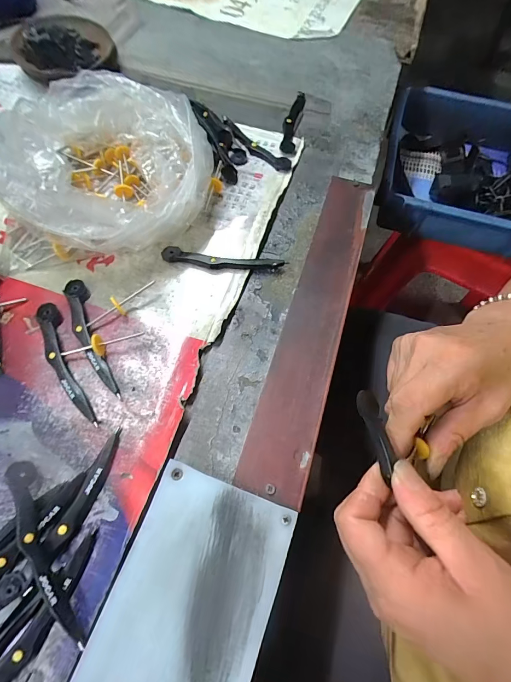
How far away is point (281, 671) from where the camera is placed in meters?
0.418

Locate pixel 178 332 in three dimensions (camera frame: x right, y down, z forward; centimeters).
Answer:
(-6.5, -0.7, 29.1)

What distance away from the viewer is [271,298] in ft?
1.018

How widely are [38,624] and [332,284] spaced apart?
1.036 feet

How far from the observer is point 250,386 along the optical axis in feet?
0.906

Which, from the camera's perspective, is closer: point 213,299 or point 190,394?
point 190,394

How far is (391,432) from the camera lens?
0.215 meters

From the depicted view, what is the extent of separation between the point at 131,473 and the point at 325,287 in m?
0.221

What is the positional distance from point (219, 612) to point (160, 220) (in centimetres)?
28.2

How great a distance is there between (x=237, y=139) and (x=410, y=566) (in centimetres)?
41.1

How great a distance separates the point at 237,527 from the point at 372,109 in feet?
1.552

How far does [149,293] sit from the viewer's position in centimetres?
30.8

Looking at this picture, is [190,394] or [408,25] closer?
[190,394]

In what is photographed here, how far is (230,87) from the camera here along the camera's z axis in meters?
0.437

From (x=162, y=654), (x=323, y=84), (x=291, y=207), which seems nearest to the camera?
(x=162, y=654)

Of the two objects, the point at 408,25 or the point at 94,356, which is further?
the point at 408,25

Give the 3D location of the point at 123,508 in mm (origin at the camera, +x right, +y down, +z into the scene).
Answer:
(-90, 114, 234)

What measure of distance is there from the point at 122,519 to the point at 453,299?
3.558 ft

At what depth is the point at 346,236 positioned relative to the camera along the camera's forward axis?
1.113ft

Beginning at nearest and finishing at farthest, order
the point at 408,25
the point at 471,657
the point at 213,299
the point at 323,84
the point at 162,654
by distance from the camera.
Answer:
the point at 471,657, the point at 162,654, the point at 213,299, the point at 323,84, the point at 408,25

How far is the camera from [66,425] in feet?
0.842

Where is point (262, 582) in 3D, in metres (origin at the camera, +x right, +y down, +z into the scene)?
(0.004, 0.150, 0.214)

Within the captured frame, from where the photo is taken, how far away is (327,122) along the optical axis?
40.8cm
